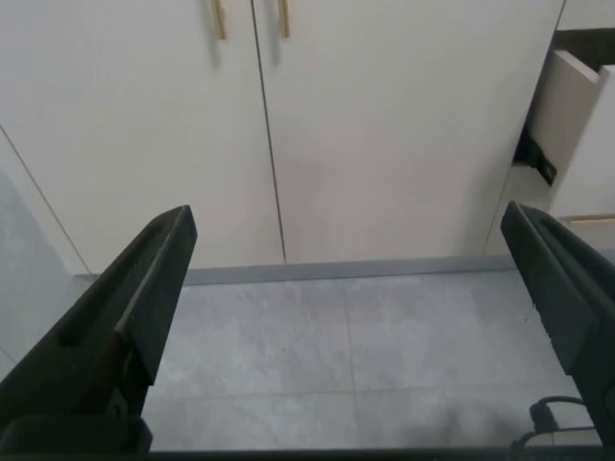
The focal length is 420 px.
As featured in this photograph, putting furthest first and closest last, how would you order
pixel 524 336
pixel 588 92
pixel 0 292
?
pixel 524 336 > pixel 0 292 > pixel 588 92

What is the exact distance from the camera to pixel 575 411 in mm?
743

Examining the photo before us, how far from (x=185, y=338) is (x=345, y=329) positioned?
346 mm

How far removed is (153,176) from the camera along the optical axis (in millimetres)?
721

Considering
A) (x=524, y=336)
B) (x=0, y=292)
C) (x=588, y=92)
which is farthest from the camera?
(x=524, y=336)

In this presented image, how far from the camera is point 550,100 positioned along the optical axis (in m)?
0.622

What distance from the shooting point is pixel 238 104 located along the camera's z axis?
0.637 m

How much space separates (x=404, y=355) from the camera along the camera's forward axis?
0.844 metres

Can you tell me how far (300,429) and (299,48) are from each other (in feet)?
2.111

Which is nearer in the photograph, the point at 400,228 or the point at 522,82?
the point at 522,82

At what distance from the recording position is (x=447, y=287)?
3.129 ft

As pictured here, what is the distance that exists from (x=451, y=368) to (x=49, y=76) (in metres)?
0.854

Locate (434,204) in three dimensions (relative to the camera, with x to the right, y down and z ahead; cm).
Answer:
(24.2, -5.0, 78.2)

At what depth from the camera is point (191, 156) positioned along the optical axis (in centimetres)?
69.8

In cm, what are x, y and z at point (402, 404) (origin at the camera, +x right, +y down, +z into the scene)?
(18.1, 33.0, 77.4)

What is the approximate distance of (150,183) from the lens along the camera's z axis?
2.398 ft

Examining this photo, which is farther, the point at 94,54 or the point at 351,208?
the point at 351,208

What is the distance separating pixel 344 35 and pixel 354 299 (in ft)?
1.879

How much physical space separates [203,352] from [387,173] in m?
0.526

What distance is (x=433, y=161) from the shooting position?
715 mm

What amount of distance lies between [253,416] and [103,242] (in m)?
0.444

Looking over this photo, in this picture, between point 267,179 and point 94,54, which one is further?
point 267,179

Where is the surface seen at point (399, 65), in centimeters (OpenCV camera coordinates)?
(13.3, -23.9, 60.0)
